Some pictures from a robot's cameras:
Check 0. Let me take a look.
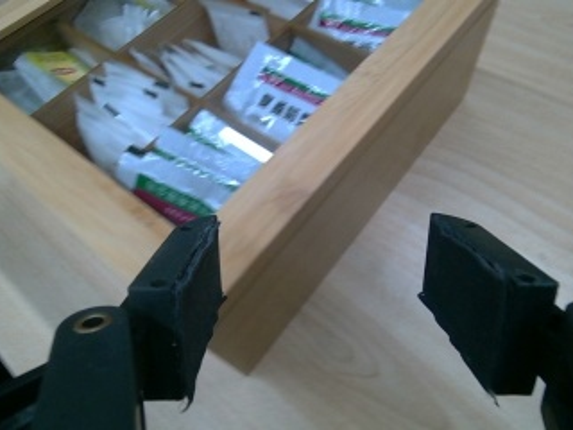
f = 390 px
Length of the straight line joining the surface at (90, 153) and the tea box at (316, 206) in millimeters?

122 mm

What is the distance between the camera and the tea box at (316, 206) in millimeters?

149 mm

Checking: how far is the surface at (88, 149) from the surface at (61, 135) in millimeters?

22 mm

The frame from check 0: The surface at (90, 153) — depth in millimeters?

196 mm

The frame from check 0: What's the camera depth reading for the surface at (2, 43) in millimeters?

216 mm

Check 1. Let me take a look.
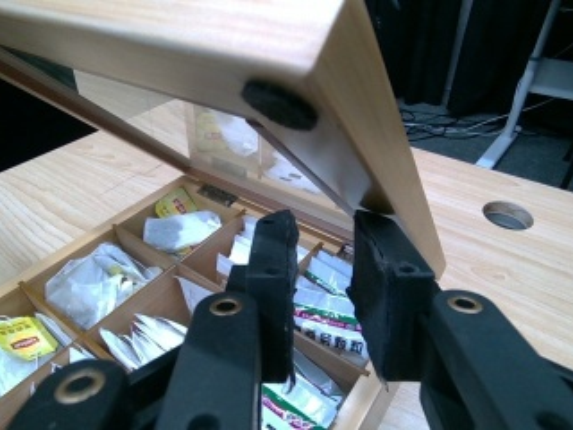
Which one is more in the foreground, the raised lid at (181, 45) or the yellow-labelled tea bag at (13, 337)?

The raised lid

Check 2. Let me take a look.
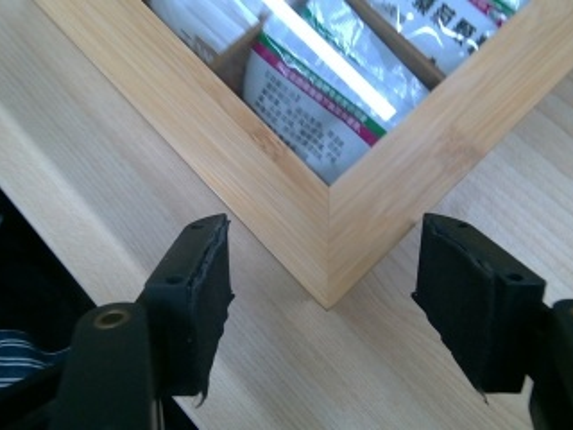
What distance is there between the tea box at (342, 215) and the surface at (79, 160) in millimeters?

157 mm

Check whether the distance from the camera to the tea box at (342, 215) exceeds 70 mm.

Yes

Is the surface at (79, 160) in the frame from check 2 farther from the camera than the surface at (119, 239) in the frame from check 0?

Yes

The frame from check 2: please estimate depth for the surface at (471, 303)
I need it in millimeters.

77 mm

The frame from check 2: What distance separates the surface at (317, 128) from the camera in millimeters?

135 mm

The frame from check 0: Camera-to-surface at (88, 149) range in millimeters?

197 mm

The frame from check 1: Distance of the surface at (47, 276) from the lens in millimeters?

256 mm

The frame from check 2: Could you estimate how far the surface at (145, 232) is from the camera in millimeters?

194 mm

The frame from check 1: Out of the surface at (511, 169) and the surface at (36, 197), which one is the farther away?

The surface at (511, 169)

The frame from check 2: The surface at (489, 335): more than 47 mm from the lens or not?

Yes

